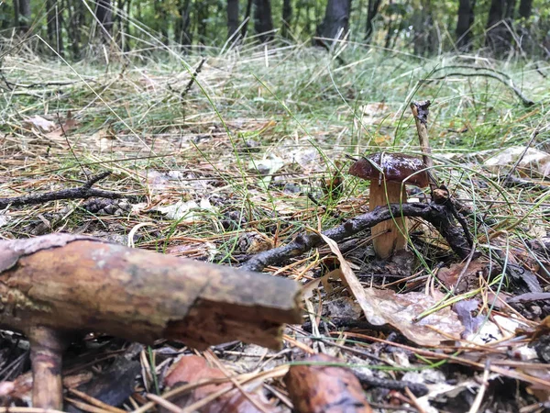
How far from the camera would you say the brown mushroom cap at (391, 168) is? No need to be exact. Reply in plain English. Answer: 401 mm or so.
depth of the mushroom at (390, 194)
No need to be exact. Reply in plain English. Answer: Maybe 426 mm.
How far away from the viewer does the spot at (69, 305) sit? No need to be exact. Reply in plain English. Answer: Somewhere near 281 mm.
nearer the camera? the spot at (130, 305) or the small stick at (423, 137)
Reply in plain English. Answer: The spot at (130, 305) is the nearer one.
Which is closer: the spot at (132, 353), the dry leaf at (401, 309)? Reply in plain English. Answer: Going with the spot at (132, 353).
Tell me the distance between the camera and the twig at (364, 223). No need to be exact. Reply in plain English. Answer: Somewhere near 397 mm.
